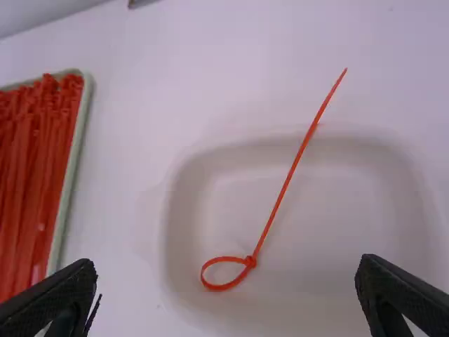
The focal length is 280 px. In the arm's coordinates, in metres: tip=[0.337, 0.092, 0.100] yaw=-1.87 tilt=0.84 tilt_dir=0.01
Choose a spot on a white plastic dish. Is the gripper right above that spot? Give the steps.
White plastic dish: at (365, 203)
Where the gripper would land: (283, 268)
Gap right in the image ≈ 0.065 m
Gap up in the image ≈ 0.046 m
Image right, in the arm's axes = (cos(yaw), sin(yaw)) = (cos(-1.87), sin(-1.87)) = (-0.295, -0.956)
Image up, in the arm's axes = (-sin(yaw), cos(yaw)) = (0.956, -0.295)
Move = gap right · image right + gap up · image up = 0.065 · (-0.295, -0.956) + 0.046 · (0.956, -0.295) = (0.025, -0.076) m
Goal = tip + move = (0.337, 0.092) + (0.025, -0.076) = (0.362, 0.016) m
Length of the move = √(0.025² + (-0.076)²) = 0.080 m
Lined up (within 0.02 m)? 0.080 ≥ 0.02, so no
